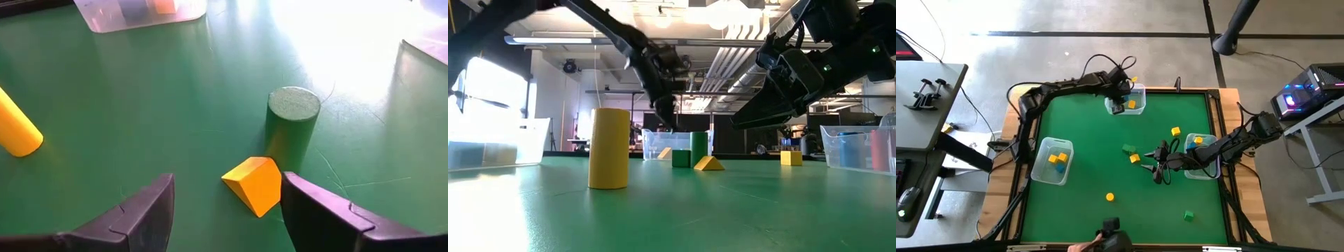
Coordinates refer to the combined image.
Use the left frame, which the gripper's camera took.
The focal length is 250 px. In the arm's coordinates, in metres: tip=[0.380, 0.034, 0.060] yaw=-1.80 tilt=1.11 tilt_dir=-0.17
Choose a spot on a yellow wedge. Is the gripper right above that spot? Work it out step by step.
Yellow wedge: pixel (256, 184)
Going straight down, the gripper lands at: (234, 243)
Gap right in the picture ~ 0.017 m
Gap up in the picture ~ 0.032 m
Picture right, in the arm's axes = (cos(yaw), sin(yaw)) = (cos(-1.80), sin(-1.80)) = (-0.227, -0.974)
Picture up, in the arm's axes = (-sin(yaw), cos(yaw)) = (0.974, -0.227)
Move = gap right * picture right + gap up * picture up = 0.017 * (-0.227, -0.974) + 0.032 * (0.974, -0.227) = (0.027, -0.024) m
Target = tip + move = (0.380, 0.034) + (0.027, -0.024) = (0.407, 0.010) m
Distance to move = sqrt(0.027**2 + (-0.024)**2) = 0.036 m
Lined up (within 0.02 m)? 0.036 >= 0.02, so no
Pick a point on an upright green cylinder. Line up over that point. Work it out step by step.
Upright green cylinder: pixel (291, 116)
Going straight down, the gripper lands at: (234, 243)
Gap right in the picture ~ 0.037 m
Gap up in the picture ~ 0.047 m
Picture right, in the arm's axes = (cos(yaw), sin(yaw)) = (cos(-1.80), sin(-1.80)) = (-0.227, -0.974)
Picture up, in the arm's axes = (-sin(yaw), cos(yaw)) = (0.974, -0.227)
Move = gap right * picture right + gap up * picture up = 0.037 * (-0.227, -0.974) + 0.047 * (0.974, -0.227) = (0.037, -0.047) m
Target = tip + move = (0.380, 0.034) + (0.037, -0.047) = (0.417, -0.013) m
Distance to move = sqrt(0.037**2 + (-0.047)**2) = 0.060 m
Lined up before the move (within 0.02 m)? 0.060 >= 0.02, so no
